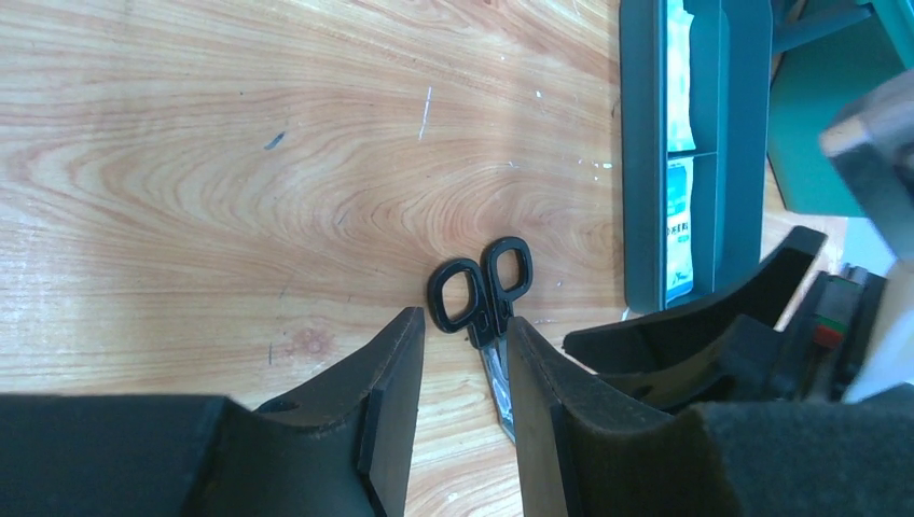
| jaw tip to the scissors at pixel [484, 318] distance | 3.1 inches. |
